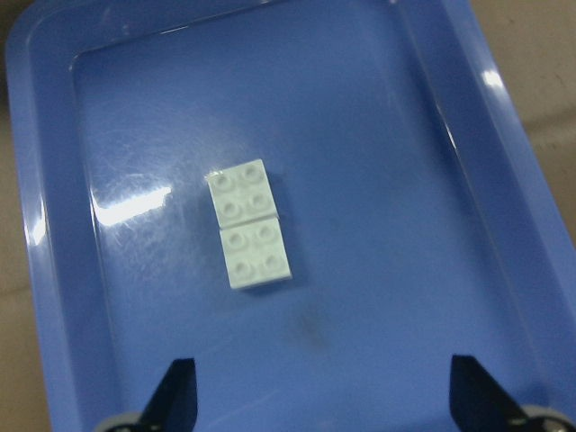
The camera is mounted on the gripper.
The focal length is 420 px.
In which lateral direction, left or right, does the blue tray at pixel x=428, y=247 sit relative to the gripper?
Right, judging by the image.
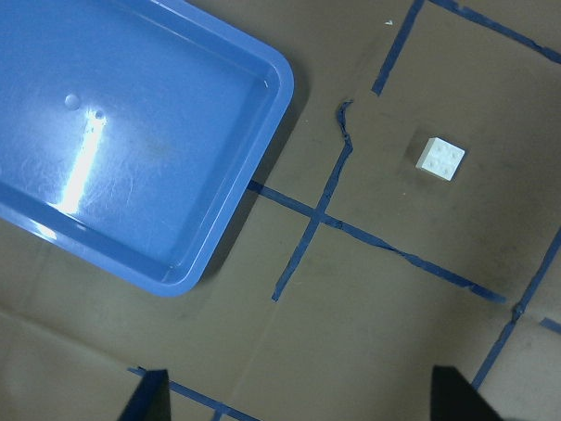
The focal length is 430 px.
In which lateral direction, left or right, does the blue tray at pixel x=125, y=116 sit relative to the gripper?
Left, judging by the image.
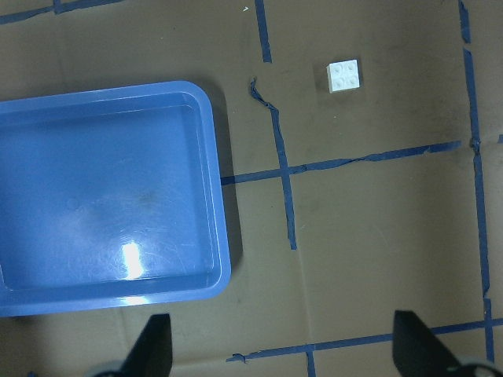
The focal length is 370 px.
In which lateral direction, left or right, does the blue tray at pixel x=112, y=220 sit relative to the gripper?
Left, judging by the image.
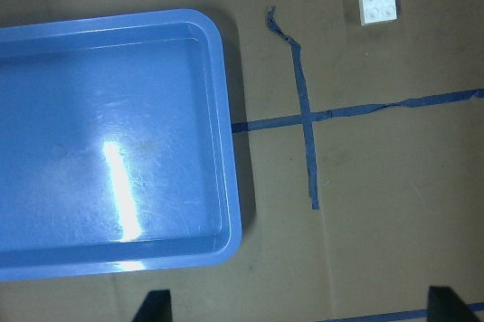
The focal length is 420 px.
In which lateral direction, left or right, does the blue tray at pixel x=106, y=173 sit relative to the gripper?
Left, judging by the image.
